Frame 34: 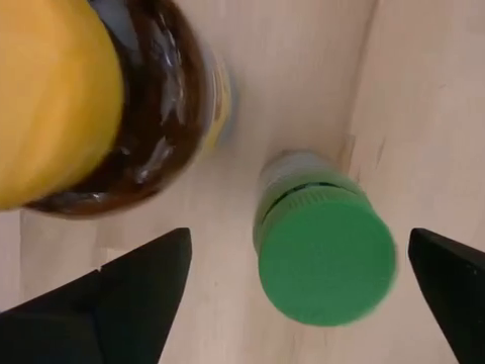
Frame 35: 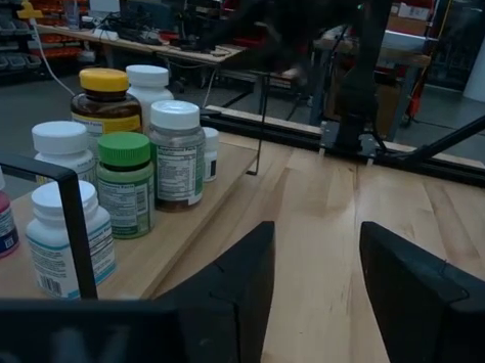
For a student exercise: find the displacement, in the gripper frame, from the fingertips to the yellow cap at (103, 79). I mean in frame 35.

21.5 cm to the left, 3.9 cm up, 27.4 cm forward.

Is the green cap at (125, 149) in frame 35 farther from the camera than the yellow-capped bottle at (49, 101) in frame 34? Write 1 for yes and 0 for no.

1

